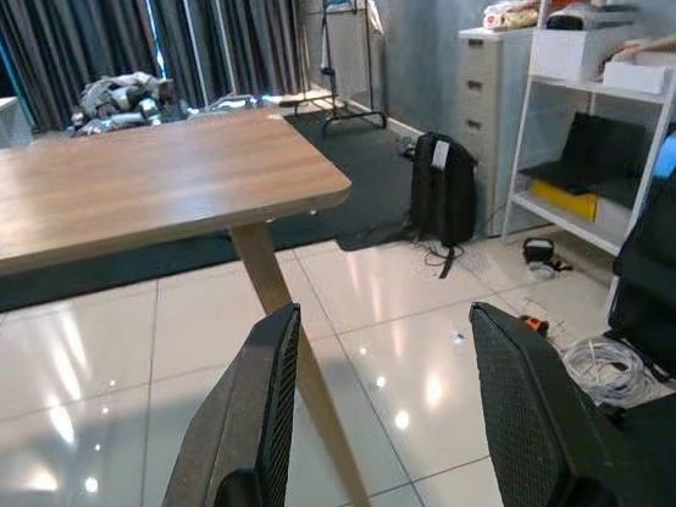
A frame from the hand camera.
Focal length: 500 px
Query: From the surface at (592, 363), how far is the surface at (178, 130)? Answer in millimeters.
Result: 1055
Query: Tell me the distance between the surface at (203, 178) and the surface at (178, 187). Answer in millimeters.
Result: 35
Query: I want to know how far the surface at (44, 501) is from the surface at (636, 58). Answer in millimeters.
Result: 1716
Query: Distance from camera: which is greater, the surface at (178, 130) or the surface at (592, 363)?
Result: surface at (592, 363)
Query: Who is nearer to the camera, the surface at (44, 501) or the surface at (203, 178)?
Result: surface at (203, 178)
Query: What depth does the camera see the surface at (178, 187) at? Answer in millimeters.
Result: 636
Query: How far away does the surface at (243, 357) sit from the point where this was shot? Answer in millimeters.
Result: 90
